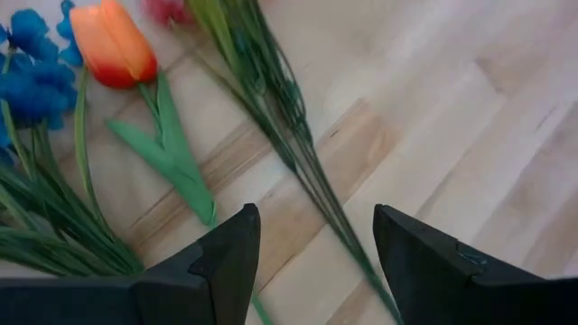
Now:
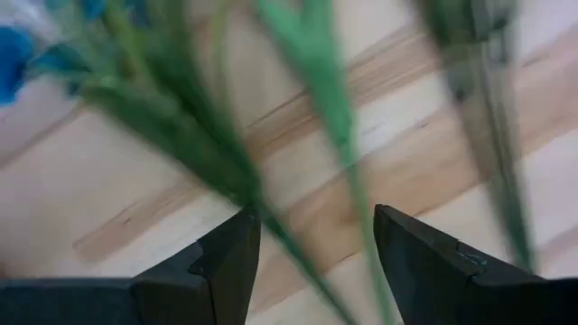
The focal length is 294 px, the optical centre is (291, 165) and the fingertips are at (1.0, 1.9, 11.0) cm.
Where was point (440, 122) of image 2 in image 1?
[285, 186]
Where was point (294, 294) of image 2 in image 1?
out of view
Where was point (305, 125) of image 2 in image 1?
[180, 214]
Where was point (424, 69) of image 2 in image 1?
[262, 152]
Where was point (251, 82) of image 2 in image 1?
[124, 192]
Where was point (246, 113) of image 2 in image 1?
[125, 218]
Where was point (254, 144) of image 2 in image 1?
[137, 242]
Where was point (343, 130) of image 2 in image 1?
[206, 215]
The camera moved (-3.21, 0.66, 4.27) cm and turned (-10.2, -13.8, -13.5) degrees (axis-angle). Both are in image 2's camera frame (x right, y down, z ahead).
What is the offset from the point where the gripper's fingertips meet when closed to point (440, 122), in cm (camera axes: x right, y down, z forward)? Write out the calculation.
In image 1: (285, 186)
Lens distortion: small
With the camera's turn undone = (285, 186) rotated by (10.2, 13.8, 13.5) degrees = (358, 140)
Parallax in x = 358 - 440 = -82 px
Pixels from centre = 358 - 291 = 67 px
Depth = (focal length * move right - pixels from centre * move ahead) / parallax = (294 * (-3.21) - 67 * 4.27) / (-82) = (-943.74 - 286.09) / (-82) = -1229.83 / (-82) = 15.0 cm
Right of the camera = (x - centre x) * depth / focal length = (440 - 291) * 15.0 / 294 = 7.6 cm
Down from the camera = (y - centre y) * depth / focal length = (122 - 165) * 15.0 / 294 = -2.2 cm
Offset = (right, down, depth) - fingertips = (7.6, -2.2, 15.0) - (1.0, 1.9, 11.0) = (6.6, -4.1, 4.0) cm
If I closed now, would that point be between the fingertips? no
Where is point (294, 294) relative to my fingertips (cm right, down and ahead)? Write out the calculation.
In image 1: out of view, so can't triangulate
Depth ~ 15.7 cm
Right of the camera = (x - centre x) * depth / focal length = (294 - 291) * 15.7 / 294 = 0.2 cm
Down from the camera = (y - centre y) * depth / focal length = (294 - 165) * 15.7 / 294 = 6.9 cm
Offset = (right, down, depth) - fingertips = (0.2, 6.9, 15.7) - (1.0, 1.9, 11.0) = (-0.8, 5.0, 4.7) cm
If I closed now, would that point be between the fingertips? no
